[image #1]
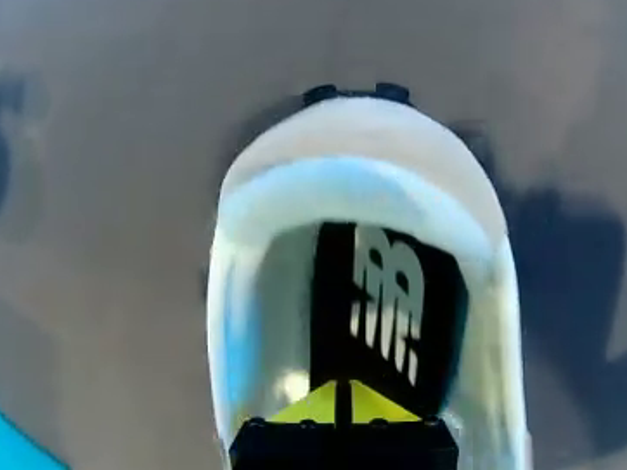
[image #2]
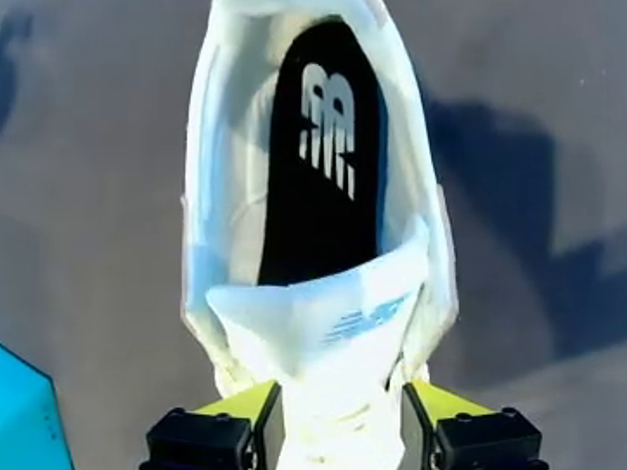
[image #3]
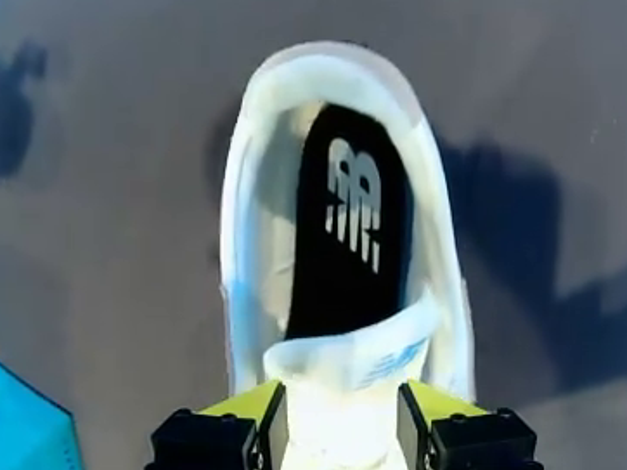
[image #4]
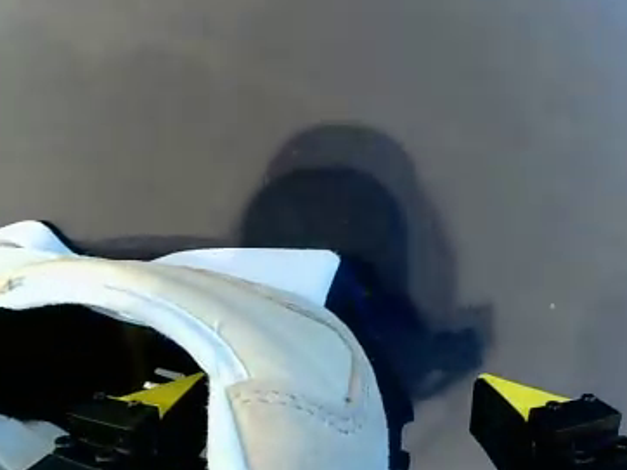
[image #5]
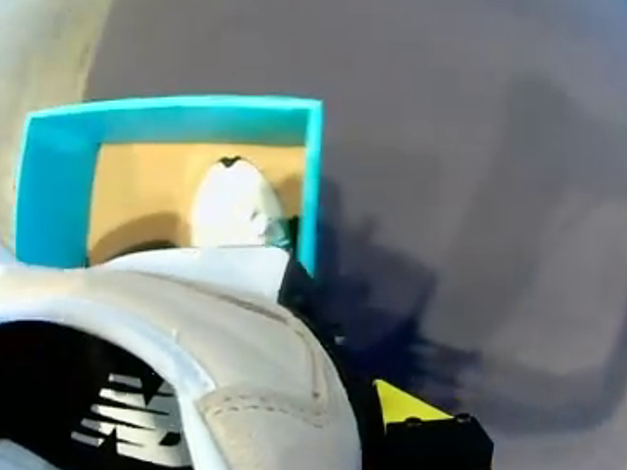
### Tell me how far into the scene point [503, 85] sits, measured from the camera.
412 mm

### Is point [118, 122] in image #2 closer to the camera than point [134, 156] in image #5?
yes

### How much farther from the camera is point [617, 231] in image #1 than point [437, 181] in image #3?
27 mm

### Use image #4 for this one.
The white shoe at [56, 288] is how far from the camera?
72 mm

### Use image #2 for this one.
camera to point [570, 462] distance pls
232 mm

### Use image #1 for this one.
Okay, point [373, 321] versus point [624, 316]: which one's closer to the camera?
point [373, 321]

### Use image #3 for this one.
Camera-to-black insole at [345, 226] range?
172 mm

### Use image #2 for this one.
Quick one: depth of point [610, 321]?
204 mm

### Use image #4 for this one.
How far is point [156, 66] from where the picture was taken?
157 mm

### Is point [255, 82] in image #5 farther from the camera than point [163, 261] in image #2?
yes

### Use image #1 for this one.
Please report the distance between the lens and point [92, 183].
188 mm

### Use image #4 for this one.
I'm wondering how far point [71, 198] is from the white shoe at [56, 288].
109 mm

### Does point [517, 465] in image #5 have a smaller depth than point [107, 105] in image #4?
no

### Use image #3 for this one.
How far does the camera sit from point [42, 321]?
256 mm

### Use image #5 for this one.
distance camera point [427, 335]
414 mm

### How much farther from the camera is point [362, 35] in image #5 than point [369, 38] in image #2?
309 mm

